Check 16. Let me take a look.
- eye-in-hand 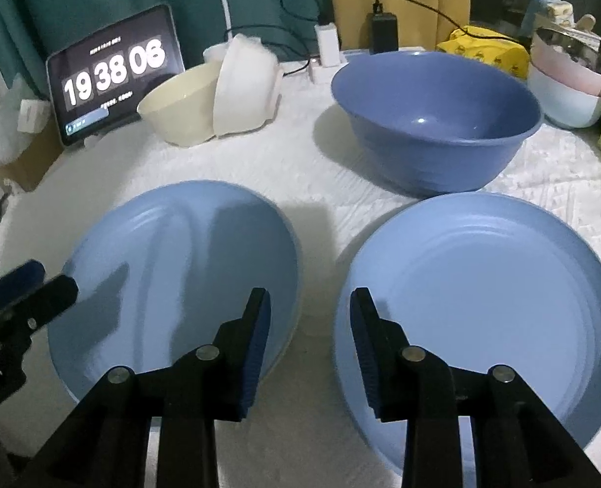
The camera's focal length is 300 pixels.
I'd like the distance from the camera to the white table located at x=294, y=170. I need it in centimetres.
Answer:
26.8 cm.
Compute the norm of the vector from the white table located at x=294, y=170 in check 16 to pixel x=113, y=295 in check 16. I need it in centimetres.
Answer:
18.8 cm.
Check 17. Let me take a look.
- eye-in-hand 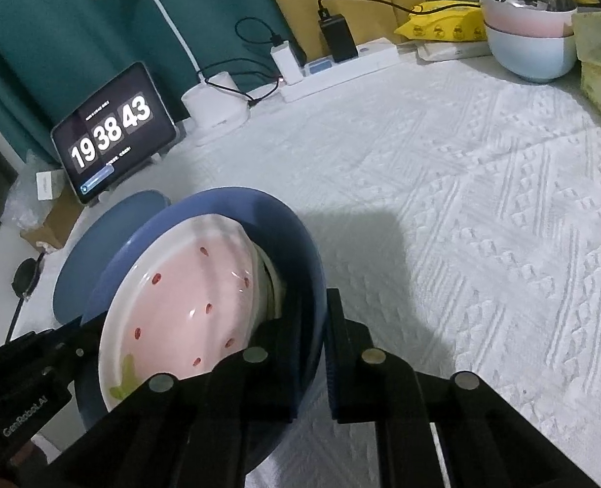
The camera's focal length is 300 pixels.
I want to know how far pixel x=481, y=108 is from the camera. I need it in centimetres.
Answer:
23.7 cm.
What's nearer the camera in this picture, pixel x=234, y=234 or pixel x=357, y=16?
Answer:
Pixel x=234, y=234.
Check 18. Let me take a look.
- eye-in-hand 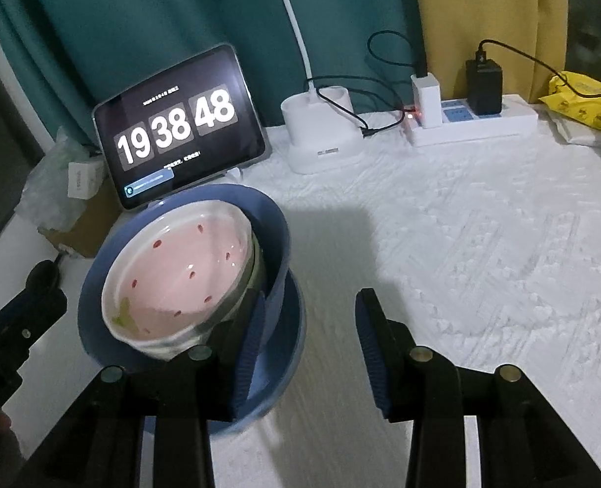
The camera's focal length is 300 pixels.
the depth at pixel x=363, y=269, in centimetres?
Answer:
25.6 cm.
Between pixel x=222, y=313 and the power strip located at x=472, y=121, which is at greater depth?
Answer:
The power strip located at x=472, y=121.
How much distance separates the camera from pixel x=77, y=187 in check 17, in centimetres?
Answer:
45.2 cm.
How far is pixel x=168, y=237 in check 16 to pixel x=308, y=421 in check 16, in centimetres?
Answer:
16.8 cm.
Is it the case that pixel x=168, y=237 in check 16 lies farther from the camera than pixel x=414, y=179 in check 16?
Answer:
Yes.
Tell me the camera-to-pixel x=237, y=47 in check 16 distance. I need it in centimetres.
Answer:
24.2 cm.
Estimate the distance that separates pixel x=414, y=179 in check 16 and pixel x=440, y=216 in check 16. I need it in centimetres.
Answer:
3.1 cm.
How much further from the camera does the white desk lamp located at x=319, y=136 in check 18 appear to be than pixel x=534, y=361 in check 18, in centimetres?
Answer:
21.1 cm.
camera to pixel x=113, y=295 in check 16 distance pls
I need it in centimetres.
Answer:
19.8 cm.
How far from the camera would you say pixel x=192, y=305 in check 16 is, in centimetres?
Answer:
19.0 cm.
